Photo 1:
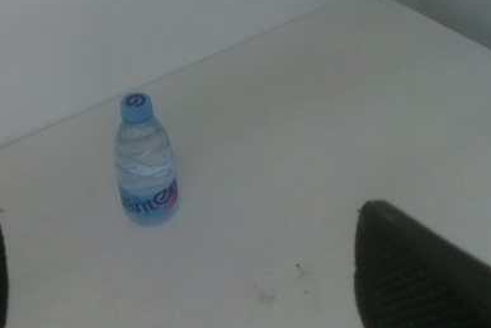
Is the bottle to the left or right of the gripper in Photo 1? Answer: left
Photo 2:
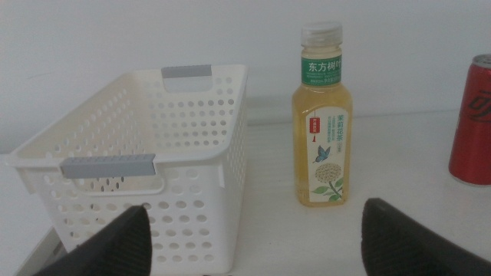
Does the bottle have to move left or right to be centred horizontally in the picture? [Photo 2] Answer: left
